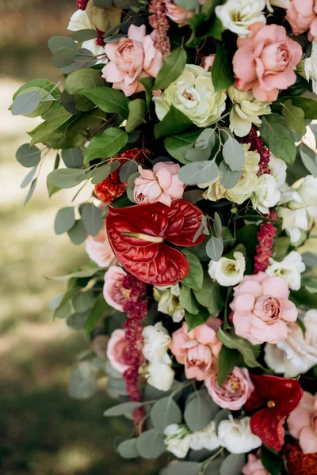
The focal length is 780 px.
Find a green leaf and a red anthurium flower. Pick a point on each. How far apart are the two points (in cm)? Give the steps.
Green leaf: at (278, 138), depth ~ 98.6 cm
Red anthurium flower: at (151, 239), depth ~ 97.3 cm
Gap across the image ~ 20.6 cm
Depth gap = 98.6 - 97.3 = 1.3 cm
Total distance = sqrt(gap across the image**2 + depth gap**2) = sqrt(20.6**2 + 1.3**2) = 20.6 cm
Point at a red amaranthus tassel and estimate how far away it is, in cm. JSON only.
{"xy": [135, 340], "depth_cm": 111.8}
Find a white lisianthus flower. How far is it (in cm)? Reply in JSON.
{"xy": [192, 96], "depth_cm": 90.7}
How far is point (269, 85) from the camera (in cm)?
88.3
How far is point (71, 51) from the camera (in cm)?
94.6
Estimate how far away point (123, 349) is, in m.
1.198
